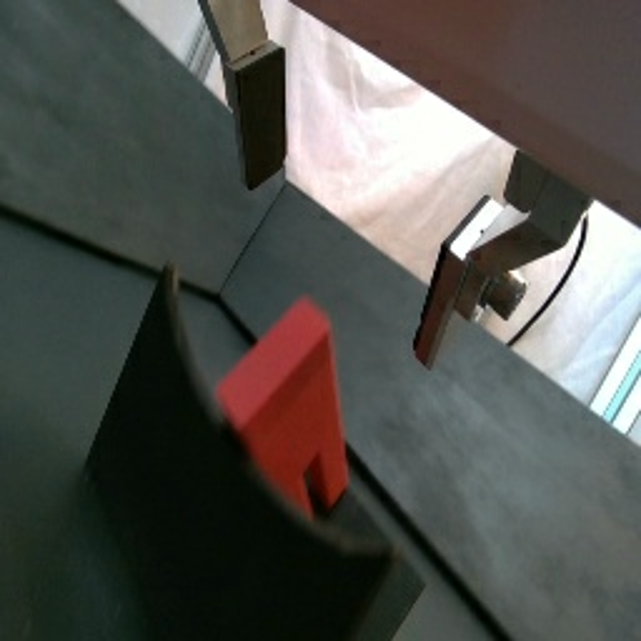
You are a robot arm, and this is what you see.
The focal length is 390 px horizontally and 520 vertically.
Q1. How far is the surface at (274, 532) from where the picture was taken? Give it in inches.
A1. 4.5

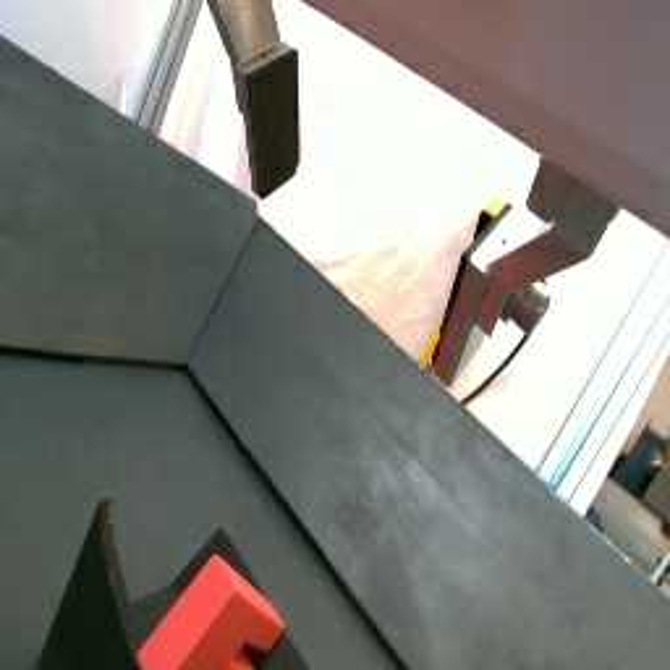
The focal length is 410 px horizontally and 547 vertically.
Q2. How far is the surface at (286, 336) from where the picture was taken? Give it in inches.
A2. 20.0

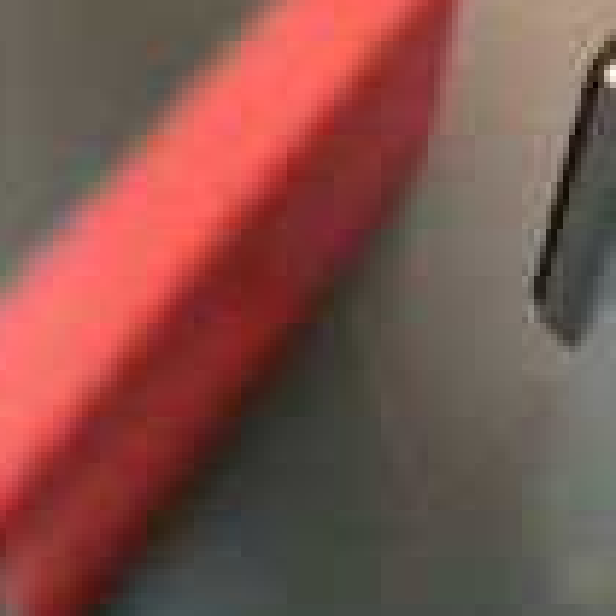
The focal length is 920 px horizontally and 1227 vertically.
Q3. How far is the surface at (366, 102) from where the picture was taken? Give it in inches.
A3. 5.5

